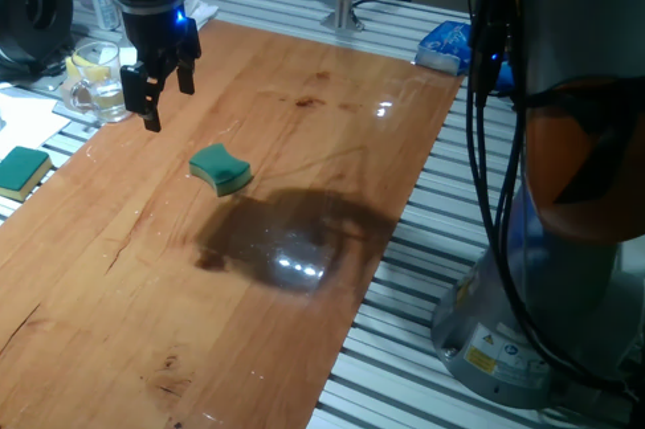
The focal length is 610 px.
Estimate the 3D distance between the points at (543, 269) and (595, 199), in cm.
18.6
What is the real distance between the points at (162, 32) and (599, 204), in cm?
49.4
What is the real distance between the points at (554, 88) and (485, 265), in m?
0.269
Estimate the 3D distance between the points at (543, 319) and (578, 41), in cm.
32.0
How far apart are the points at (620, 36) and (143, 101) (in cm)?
50.5
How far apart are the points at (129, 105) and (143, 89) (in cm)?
3.2
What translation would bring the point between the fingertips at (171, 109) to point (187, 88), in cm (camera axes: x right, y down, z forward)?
2.0, -3.4, 1.8
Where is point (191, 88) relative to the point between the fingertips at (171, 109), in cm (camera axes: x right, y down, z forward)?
2.6, -3.3, 1.4
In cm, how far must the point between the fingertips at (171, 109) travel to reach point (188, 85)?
4.4
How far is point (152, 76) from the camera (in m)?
0.764
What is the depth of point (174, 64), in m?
0.789
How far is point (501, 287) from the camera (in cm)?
67.9
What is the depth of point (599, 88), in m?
0.458
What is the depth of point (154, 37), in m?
0.717
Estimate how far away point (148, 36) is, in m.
0.716
